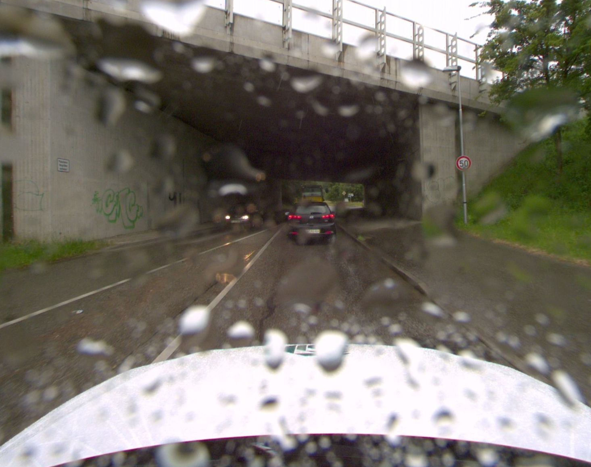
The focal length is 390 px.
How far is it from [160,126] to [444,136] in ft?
51.7

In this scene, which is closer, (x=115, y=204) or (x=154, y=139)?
(x=115, y=204)

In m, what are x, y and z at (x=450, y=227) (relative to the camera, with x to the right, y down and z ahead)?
(6.29, -0.28, 15.69)

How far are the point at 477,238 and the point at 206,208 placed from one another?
20323 mm

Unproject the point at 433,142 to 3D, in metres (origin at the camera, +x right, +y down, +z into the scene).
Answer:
(7.72, -5.01, 21.12)

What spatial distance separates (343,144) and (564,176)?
18055mm

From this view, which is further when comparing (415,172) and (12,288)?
(415,172)

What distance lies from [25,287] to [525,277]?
10921mm

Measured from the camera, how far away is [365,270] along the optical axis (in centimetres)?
808

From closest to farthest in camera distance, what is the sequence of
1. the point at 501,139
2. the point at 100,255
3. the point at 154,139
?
the point at 100,255
the point at 154,139
the point at 501,139

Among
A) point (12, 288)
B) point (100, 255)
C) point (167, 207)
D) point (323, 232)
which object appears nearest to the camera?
point (12, 288)

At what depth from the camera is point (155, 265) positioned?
9733 mm

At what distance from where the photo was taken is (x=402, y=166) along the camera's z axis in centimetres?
2708

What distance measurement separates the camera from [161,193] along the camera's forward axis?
21.1 m

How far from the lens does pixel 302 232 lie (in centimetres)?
1285

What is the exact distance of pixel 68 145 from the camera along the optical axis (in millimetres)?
13933

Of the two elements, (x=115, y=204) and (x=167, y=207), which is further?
(x=167, y=207)

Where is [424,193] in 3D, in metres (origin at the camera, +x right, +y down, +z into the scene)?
(7.03, -2.17, 20.92)

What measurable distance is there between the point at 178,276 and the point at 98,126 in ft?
34.9

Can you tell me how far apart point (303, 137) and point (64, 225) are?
66.5ft

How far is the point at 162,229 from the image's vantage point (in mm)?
20112

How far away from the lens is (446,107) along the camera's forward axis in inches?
843

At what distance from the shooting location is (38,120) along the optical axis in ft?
42.2
